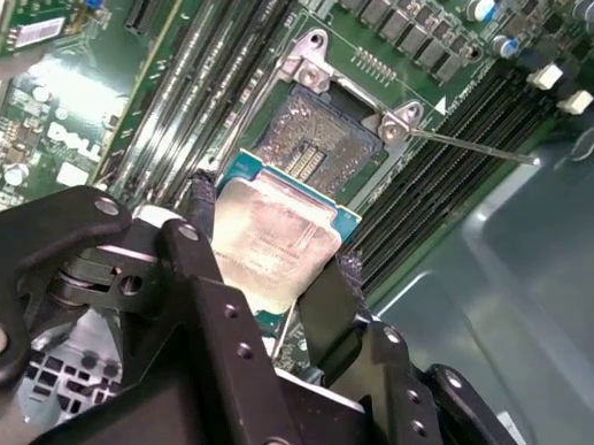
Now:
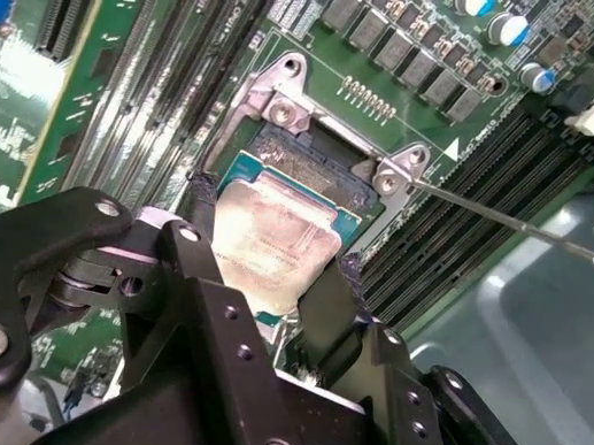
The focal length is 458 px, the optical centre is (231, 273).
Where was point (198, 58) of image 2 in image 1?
[245, 34]
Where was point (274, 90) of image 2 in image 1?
[302, 58]
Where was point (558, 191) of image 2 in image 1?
[525, 138]
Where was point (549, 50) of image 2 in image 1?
[513, 24]
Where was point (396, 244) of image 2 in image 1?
[397, 184]
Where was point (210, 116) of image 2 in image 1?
[252, 80]
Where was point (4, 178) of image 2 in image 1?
[85, 133]
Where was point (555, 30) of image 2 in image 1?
[517, 9]
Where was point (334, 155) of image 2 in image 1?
[348, 110]
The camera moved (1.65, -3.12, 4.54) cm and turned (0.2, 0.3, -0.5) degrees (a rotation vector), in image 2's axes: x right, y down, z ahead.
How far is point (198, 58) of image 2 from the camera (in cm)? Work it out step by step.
Same point in image 1: (245, 34)
Lens distortion: small
With the camera's turn undone = (245, 34) rotated by (-0.2, -0.3, 0.5) degrees = (245, 36)
Disparity in x = 245 − 198 = 47 px
Pixels from centre = 245 − 231 = 14 px
Depth = (focal length × move right − pixels from centre × move ahead) ÷ disparity = (458 × 1.65 − 14 × 4.54) ÷ 47 = (755.7 − 63.56) ÷ 47 = 692.14 ÷ 47 = 14.7 cm
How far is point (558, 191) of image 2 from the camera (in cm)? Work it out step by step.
Same point in image 1: (525, 138)
Lens distortion: too large to triangulate
Estimated depth ≈ 16.8 cm
